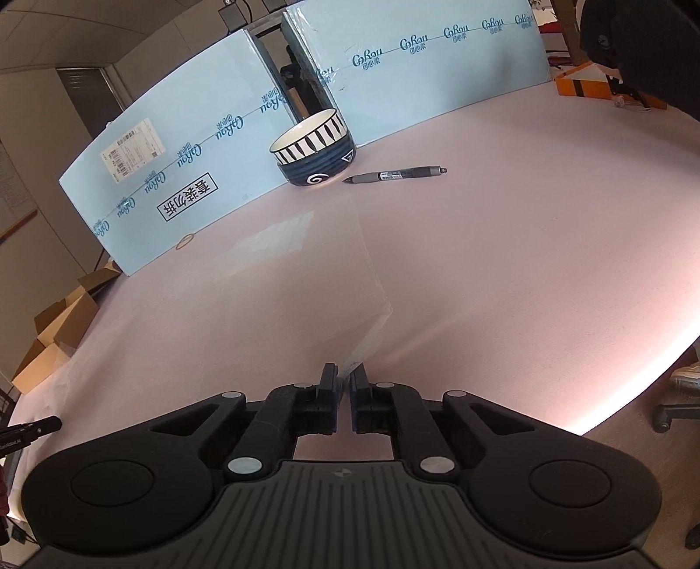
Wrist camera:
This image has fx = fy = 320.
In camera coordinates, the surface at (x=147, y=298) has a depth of 17.2 inches.
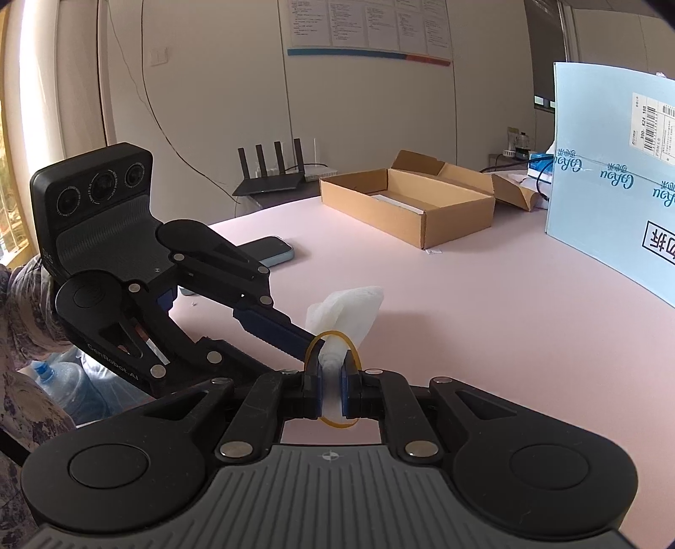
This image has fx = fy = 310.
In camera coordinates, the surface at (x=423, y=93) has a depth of 66.1 inches.
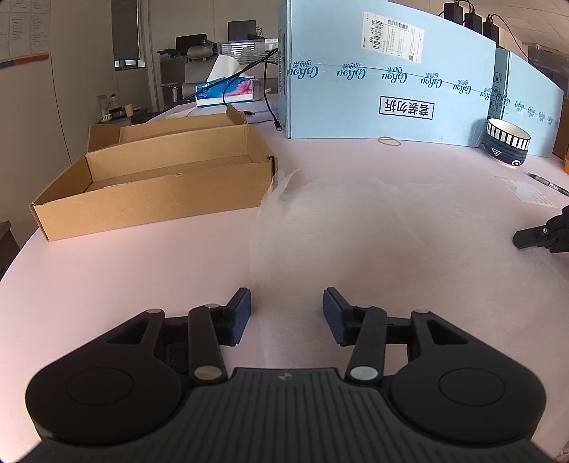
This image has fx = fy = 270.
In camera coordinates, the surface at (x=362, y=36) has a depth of 13.9 inches.
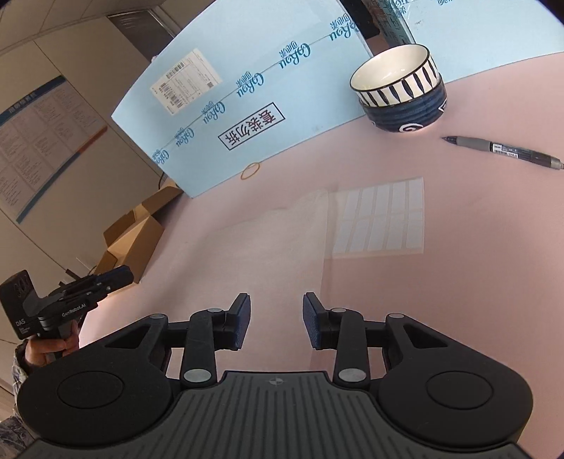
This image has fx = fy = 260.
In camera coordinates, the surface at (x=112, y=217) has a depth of 67.6 inches.
